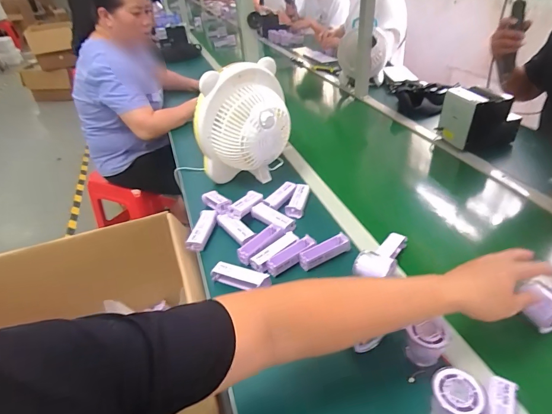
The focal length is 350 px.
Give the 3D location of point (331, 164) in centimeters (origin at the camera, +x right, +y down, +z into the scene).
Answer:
(24.2, -18.2, 147.1)

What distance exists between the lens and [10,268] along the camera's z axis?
28.66 inches

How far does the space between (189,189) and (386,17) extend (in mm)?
1551

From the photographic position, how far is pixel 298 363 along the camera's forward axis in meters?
0.52

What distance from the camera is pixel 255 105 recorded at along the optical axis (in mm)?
776

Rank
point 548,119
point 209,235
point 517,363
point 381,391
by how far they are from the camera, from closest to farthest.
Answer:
point 381,391 → point 517,363 → point 209,235 → point 548,119

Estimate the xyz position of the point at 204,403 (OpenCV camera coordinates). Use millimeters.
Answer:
(-97, 272, 490)

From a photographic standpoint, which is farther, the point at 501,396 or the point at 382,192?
the point at 382,192

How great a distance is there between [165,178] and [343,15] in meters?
1.77

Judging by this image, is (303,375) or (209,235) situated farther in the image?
(209,235)

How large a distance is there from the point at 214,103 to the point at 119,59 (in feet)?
2.07

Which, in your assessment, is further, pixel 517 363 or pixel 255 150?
pixel 255 150

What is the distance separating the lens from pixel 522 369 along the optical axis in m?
0.52

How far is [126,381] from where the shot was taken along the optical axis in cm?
27.1

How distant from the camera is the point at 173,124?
4.034 feet

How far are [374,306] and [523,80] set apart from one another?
45.42 inches

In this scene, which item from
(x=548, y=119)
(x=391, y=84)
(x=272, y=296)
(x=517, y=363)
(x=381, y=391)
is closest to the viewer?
(x=272, y=296)

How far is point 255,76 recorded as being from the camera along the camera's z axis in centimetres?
81.1

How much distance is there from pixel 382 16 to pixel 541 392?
1912 millimetres

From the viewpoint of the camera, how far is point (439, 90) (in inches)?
48.27

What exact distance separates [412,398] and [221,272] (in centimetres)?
36.1

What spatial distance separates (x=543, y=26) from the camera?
38.44 inches

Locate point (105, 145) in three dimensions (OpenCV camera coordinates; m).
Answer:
(-0.660, -0.240, 1.388)
